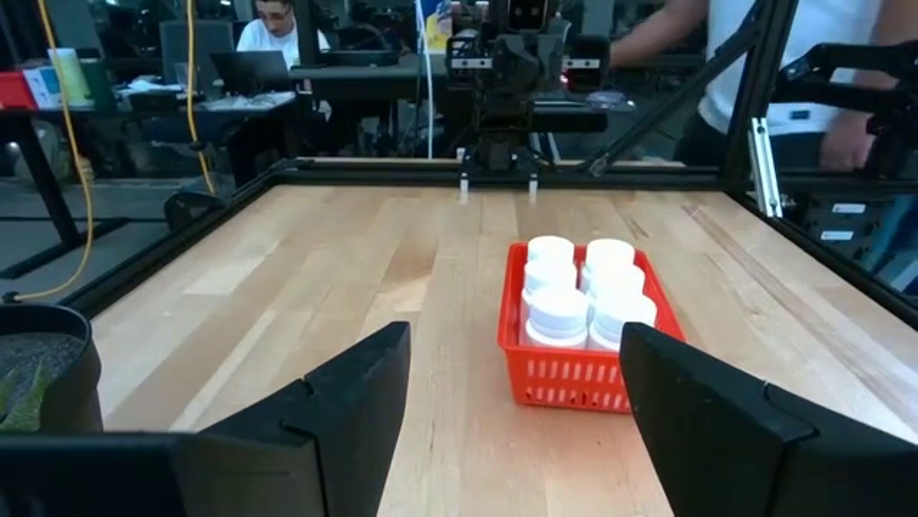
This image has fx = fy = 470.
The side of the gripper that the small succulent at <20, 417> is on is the left.
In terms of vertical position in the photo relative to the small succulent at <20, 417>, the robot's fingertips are further up.
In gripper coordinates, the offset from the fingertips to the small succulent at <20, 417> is 6.9 inches left, 2.2 inches down and 1.8 inches forward.
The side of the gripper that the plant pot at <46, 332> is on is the left.
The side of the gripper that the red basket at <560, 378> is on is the right.
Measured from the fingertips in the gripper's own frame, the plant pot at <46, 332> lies 9.0 inches left, 2.4 inches down and 4.6 inches forward.
